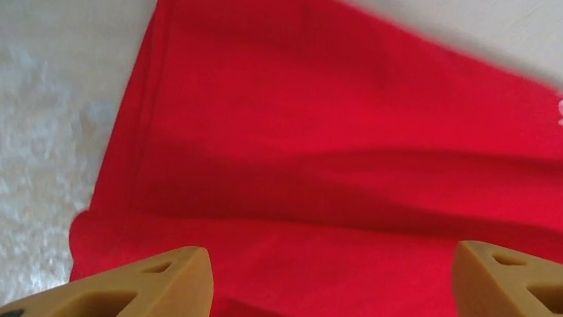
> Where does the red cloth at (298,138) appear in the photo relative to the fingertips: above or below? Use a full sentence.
The red cloth at (298,138) appears above the fingertips in the photo.
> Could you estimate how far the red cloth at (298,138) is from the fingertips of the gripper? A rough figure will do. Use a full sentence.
The separation between the fingertips and the red cloth measures 0.06 meters.
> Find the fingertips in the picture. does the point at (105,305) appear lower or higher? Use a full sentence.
The point at (105,305) is lower in the picture.
